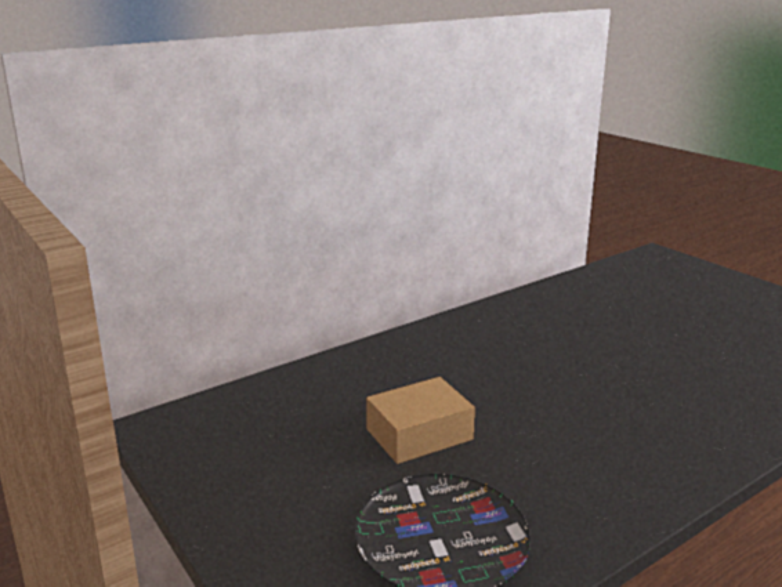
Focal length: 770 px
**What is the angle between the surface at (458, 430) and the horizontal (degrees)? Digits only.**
90

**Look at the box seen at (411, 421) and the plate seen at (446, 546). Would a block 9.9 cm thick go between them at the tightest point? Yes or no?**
No

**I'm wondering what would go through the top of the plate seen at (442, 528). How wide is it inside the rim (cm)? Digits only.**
21.0

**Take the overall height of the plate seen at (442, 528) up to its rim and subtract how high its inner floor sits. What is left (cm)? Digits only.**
1.4

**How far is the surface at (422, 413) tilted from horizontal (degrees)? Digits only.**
1

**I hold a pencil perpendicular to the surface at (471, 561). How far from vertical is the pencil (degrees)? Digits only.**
0

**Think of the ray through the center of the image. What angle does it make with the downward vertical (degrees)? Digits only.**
65

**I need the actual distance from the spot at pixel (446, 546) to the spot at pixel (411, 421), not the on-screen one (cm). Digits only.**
19.3

